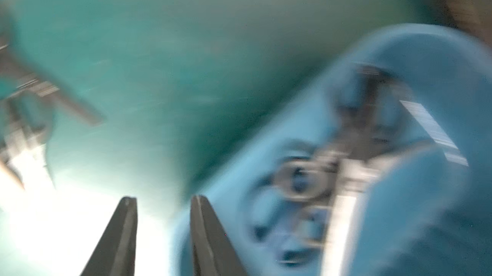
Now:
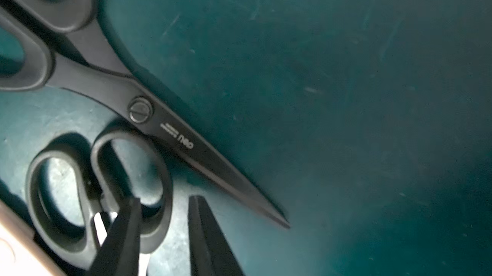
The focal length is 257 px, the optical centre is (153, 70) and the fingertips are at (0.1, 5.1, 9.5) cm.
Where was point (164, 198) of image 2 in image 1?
[46, 118]
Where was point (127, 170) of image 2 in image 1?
[28, 108]
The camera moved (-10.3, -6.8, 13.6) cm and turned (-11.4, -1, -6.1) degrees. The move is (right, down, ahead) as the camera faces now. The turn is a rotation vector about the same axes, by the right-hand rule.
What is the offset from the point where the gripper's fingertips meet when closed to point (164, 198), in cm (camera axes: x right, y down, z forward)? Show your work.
Match in image 1: (46, 118)
Lens distortion: small
Corrected for the turn = (46, 118) rotated by (11.4, 1, 6.1) degrees = (51, 55)
Parallax in y = 55 − 198 = -143 px
Pixels from centre = 55 − 70 = -15 px
Depth = (focal length × move down − pixels from centre × move ahead) ÷ parallax = (257 × (-6.8) − (-15) × 13.6) ÷ (-143) = (-1747.6 − (-204)) ÷ (-143) = -1543.6 ÷ (-143) = 10.8 cm
Right of the camera ≈ 0.4 cm
Down from the camera ≈ 5.0 cm
From the fingertips = (right, down, depth) − fingertips = (0.4, 5.0, 10.8) − (0.1, 5.1, 9.5) = (0.3, -0.1, 1.3) cm
Would closing now pinch that exact spot? maybe
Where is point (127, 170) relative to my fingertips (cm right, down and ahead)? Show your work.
Match in image 1: (28, 108)
Lens distortion: small
Corrected for the turn = (28, 108) rotated by (11.4, 1, 6.1) degrees = (33, 44)
Parallax in y = 44 − 170 = -126 px
Pixels from centre = 44 − 70 = -26 px
Depth = (focal length × move down − pixels from centre × move ahead) ÷ parallax = (257 × (-6.8) − (-26) × 13.6) ÷ (-126) = (-1747.6 − (-353.6)) ÷ (-126) = -1394 ÷ (-126) = 11.1 cm
Right of the camera ≈ -1.1 cm
Down from the camera ≈ 4.1 cm
From the fingertips = (right, down, depth) − fingertips = (-1.1, 4.1, 11.1) − (0.1, 5.1, 9.5) = (-1.2, -1.0, 1.6) cm
Would closing now pinch that exact spot? no
